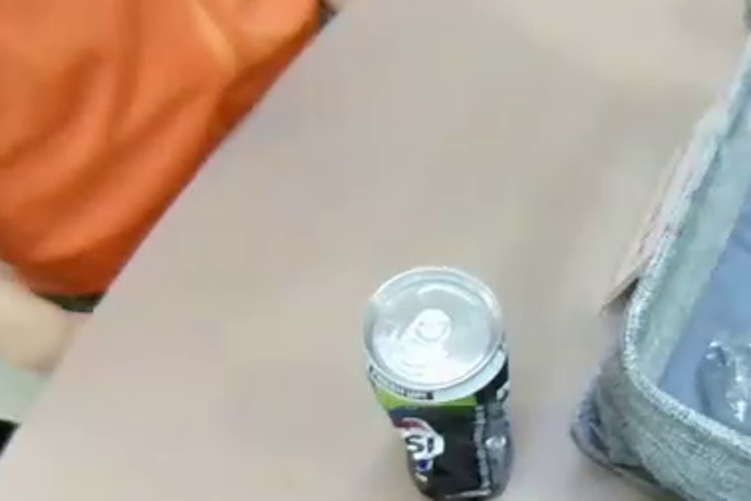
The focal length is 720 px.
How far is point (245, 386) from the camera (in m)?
0.408
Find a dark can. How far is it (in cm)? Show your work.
Position in the image: (438, 358)
Endpoints: (376, 394), (508, 377)
Size in the image = √((508 − 376)² + (394 − 377)²) = 133 px
Actual size ≈ 5.0 cm
Depth = focal length × actual size / size in the image = 720 × 5.0 / 133 = 27.1 cm
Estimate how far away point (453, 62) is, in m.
0.507
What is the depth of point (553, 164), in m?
0.457
